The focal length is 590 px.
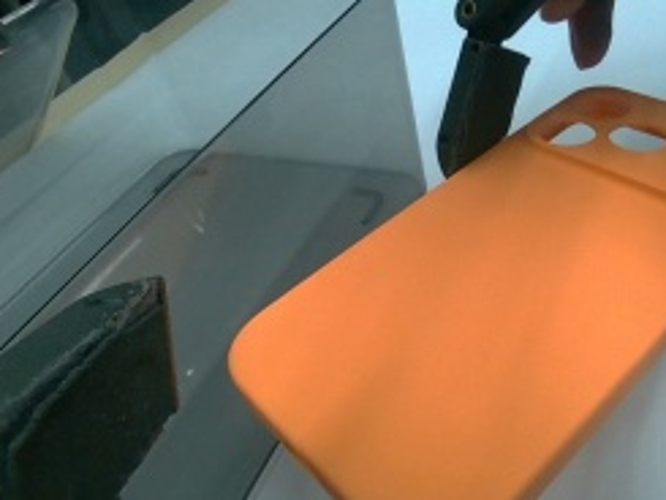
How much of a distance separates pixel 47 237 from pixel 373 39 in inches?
8.16

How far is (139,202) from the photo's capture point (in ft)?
1.06

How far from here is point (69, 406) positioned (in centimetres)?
6.8

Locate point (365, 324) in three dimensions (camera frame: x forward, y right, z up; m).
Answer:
(0.134, 0.008, -0.017)

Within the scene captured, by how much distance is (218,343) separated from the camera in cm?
16.2

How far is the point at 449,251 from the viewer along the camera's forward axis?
0.478ft

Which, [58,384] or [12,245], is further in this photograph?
[12,245]

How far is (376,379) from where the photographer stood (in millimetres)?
123

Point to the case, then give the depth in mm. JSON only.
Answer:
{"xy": [482, 343], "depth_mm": 123}

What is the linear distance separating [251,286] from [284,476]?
65mm

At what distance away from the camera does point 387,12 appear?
206 millimetres

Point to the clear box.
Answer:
(101, 207)

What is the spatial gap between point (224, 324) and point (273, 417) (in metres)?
0.05

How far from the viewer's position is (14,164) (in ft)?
0.96

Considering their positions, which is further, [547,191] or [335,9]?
[335,9]

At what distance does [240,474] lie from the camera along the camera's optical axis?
0.594ft

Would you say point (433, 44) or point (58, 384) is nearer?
point (58, 384)

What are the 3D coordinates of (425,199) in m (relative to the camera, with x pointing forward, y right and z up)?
(0.164, 0.026, 0.014)
